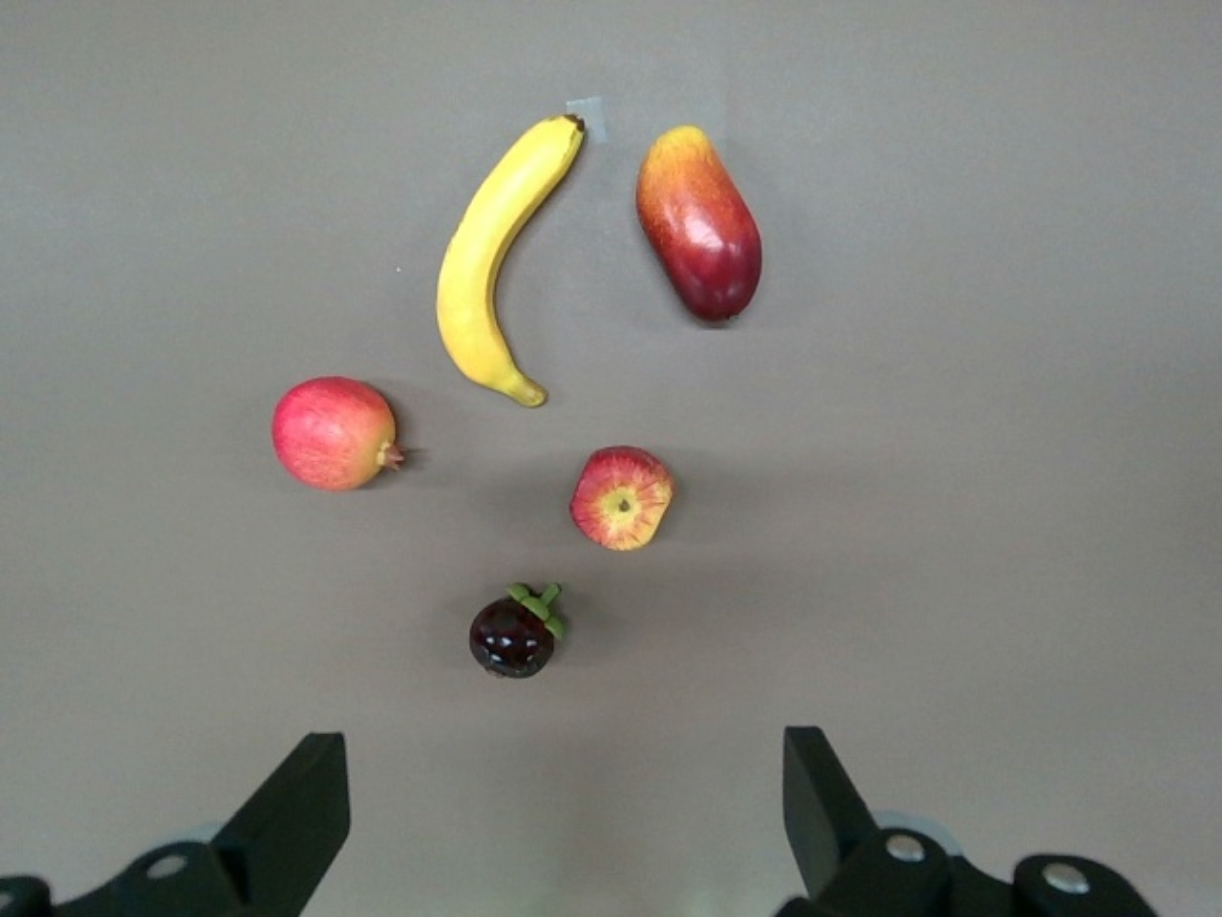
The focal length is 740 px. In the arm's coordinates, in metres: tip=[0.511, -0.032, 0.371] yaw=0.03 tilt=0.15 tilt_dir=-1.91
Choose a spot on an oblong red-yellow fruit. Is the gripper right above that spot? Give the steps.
Oblong red-yellow fruit: pixel (697, 224)
Going straight down, the gripper lands at: (630, 434)
Gap right in the picture ≈ 0.045 m
Gap up in the picture ≈ 0.139 m
Picture right, in the arm's axes = (cos(yaw), sin(yaw)) = (cos(0.03), sin(0.03)) = (1.000, 0.030)
Picture up, in the arm's axes = (-sin(yaw), cos(yaw)) = (-0.030, 1.000)
Move = gap right × picture right + gap up × picture up = 0.045 × (1.000, 0.030) + 0.139 × (-0.030, 1.000) = (0.041, 0.140) m
Target = tip + move = (0.511, -0.032) + (0.041, 0.140) = (0.552, 0.108) m
Distance to move = √(0.041² + 0.140²) = 0.146 m
Lined up (within 0.02 m)? 0.146 ≥ 0.02, so no
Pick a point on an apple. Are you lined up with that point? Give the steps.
Apple: pixel (621, 495)
Going straight down, the gripper lands at: (630, 434)
Gap right in the picture ≈ -0.004 m
Gap up in the picture ≈ -0.029 m
Picture right, in the arm's axes = (cos(yaw), sin(yaw)) = (cos(0.03), sin(0.03)) = (1.000, 0.030)
Picture up, in the arm's axes = (-sin(yaw), cos(yaw)) = (-0.030, 1.000)
Move = gap right × picture right + gap up × picture up = -0.004 × (1.000, 0.030) + (-0.029) × (-0.030, 1.000) = (-0.003, -0.029) m
Target = tip + move = (0.511, -0.032) + (-0.003, -0.029) = (0.508, -0.061) m
Distance to move = √((-0.003)² + (-0.029)²) = 0.029 m
Lined up (within 0.02 m)? 0.029 ≥ 0.02, so no
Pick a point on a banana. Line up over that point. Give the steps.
Banana: pixel (541, 157)
Going straight down, the gripper lands at: (630, 434)
Gap right in the picture ≈ -0.052 m
Gap up in the picture ≈ 0.184 m
Picture right, in the arm's axes = (cos(yaw), sin(yaw)) = (cos(0.03), sin(0.03)) = (1.000, 0.030)
Picture up, in the arm's axes = (-sin(yaw), cos(yaw)) = (-0.030, 1.000)
Move = gap right × picture right + gap up × picture up = -0.052 × (1.000, 0.030) + 0.184 × (-0.030, 1.000) = (-0.058, 0.182) m
Target = tip + move = (0.511, -0.032) + (-0.058, 0.182) = (0.453, 0.150) m
Distance to move = √((-0.058)² + 0.182²) = 0.191 m
Lined up before the move (within 0.02 m)? 0.191 ≥ 0.02, so no
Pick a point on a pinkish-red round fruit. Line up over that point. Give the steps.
Pinkish-red round fruit: pixel (333, 421)
Going straight down, the gripper lands at: (630, 434)
Gap right in the picture ≈ -0.188 m
Gap up in the picture ≈ 0.024 m
Picture right, in the arm's axes = (cos(yaw), sin(yaw)) = (cos(0.03), sin(0.03)) = (1.000, 0.030)
Picture up, in the arm's axes = (-sin(yaw), cos(yaw)) = (-0.030, 1.000)
Move = gap right × picture right + gap up × picture up = -0.188 × (1.000, 0.030) + 0.024 × (-0.030, 1.000) = (-0.189, 0.018) m
Target = tip + move = (0.511, -0.032) + (-0.189, 0.018) = (0.322, -0.014) m
Distance to move = √((-0.189)² + 0.018²) = 0.190 m
Lined up before the move (within 0.02 m)? 0.190 ≥ 0.02, so no
